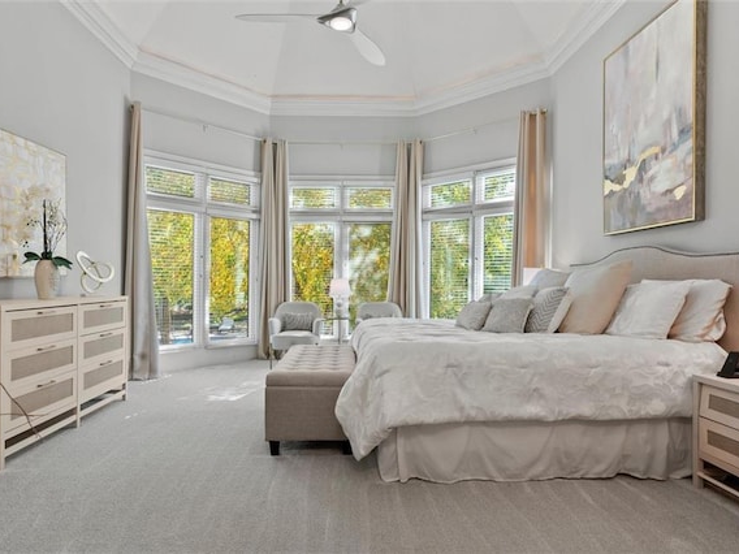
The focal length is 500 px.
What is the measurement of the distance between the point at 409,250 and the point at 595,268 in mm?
3152

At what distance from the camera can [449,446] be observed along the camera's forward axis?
2.62 m

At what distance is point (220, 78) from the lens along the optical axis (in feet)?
19.9

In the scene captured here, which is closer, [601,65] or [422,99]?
[601,65]

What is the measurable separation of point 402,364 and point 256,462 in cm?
104

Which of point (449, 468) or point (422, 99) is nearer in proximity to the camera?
point (449, 468)

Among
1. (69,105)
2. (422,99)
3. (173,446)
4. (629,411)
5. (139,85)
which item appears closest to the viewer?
(629,411)

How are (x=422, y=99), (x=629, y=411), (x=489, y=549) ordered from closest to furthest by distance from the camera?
1. (x=489, y=549)
2. (x=629, y=411)
3. (x=422, y=99)

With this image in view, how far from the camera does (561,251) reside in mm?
5173

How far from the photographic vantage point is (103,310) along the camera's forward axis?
392cm

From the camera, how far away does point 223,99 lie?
6.20m

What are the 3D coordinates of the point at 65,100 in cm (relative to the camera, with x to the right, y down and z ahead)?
(-256, -148, 419)

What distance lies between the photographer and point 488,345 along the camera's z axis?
8.88ft

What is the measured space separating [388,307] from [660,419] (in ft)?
12.5

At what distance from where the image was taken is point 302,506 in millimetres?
2296

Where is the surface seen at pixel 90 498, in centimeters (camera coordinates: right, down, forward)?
(-131, 104, 234)

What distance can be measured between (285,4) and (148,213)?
289 cm

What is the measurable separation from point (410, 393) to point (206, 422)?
1.86m

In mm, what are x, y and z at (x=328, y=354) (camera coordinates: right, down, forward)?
(-308, 580, 3765)

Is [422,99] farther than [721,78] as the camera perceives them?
Yes

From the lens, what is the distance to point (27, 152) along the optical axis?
360cm

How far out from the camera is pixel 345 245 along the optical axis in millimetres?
6878

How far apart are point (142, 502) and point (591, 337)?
8.31 ft
